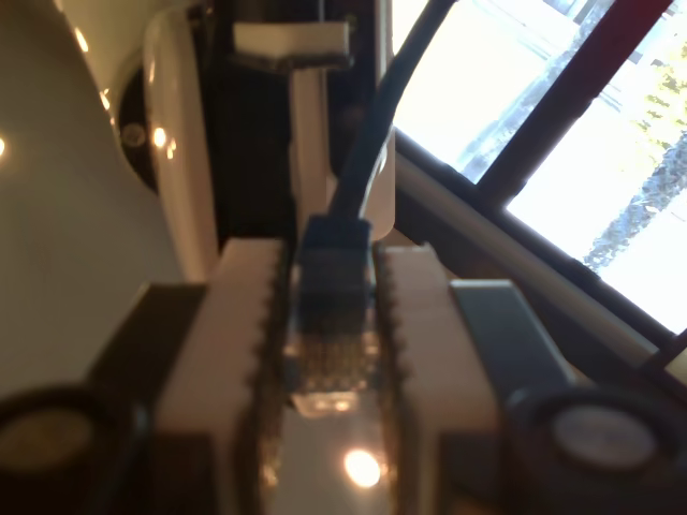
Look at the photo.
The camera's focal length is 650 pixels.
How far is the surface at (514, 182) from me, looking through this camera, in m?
About 2.282 m
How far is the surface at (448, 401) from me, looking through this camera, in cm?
About 7.7 cm
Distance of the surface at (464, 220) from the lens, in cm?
About 227.2 cm
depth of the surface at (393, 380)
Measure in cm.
About 8.6 cm
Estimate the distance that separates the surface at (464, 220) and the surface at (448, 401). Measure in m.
About 2.240 m
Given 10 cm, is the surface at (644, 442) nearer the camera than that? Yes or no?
Yes
